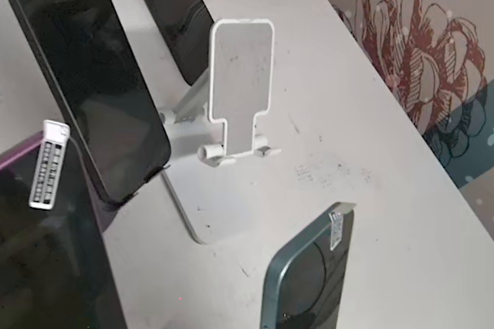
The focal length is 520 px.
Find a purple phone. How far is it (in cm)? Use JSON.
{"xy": [5, 269], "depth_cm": 18.2}
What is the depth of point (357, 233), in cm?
51.6
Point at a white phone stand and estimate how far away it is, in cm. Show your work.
Location: (237, 69)
Edges: (216, 22), (222, 238)
Size in pixels = √((222 - 216)² + (238 - 22)²) = 216 px
Real size ≈ 16.4 cm
Depth = focal length × real size / size in pixels = 520 × 16.4 / 216 = 39.5 cm
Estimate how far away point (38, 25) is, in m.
0.291
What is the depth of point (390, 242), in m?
0.534
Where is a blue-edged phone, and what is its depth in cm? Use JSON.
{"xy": [299, 297], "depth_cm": 23.5}
